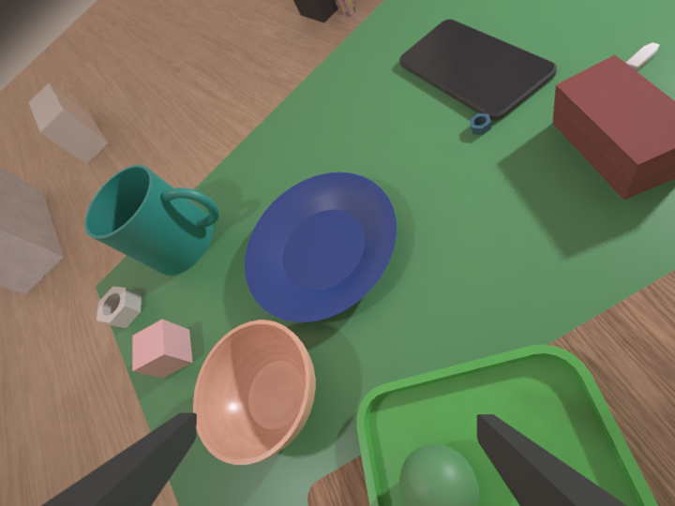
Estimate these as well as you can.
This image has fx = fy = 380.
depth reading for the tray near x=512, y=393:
23.5 cm
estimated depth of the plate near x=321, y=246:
34.4 cm
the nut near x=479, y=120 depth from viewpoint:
33.7 cm
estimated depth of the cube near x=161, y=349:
32.5 cm
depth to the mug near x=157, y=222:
35.6 cm
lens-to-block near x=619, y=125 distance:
24.6 cm
